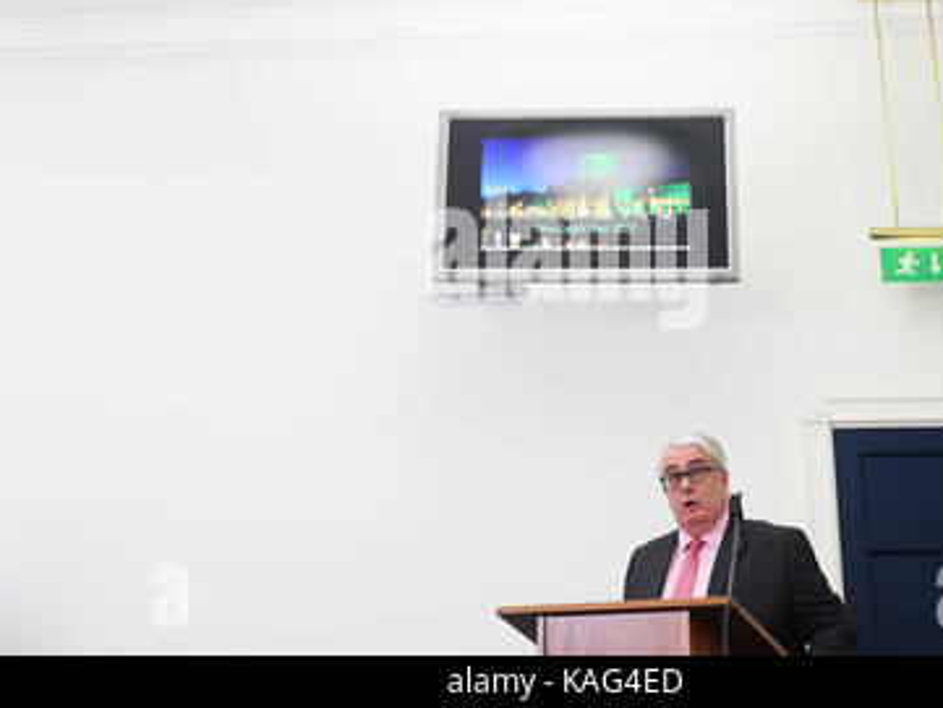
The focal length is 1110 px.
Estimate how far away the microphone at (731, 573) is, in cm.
231.2
